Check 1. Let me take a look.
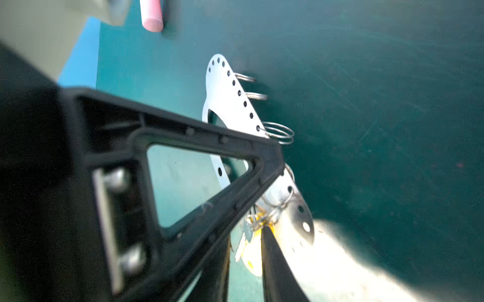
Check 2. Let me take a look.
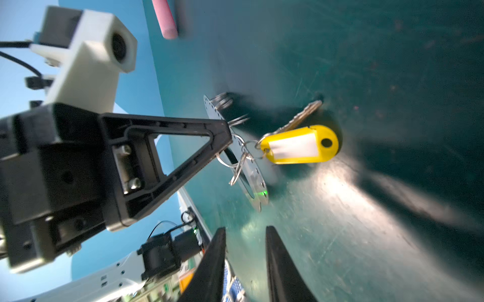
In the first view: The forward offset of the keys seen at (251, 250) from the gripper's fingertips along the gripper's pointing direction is 0.013 m.
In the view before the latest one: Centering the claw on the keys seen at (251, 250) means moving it 0.007 m right and 0.035 m down.
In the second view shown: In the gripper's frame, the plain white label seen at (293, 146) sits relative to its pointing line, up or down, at 0.034 m up.
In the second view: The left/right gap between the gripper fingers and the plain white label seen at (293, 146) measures 0.033 m right.
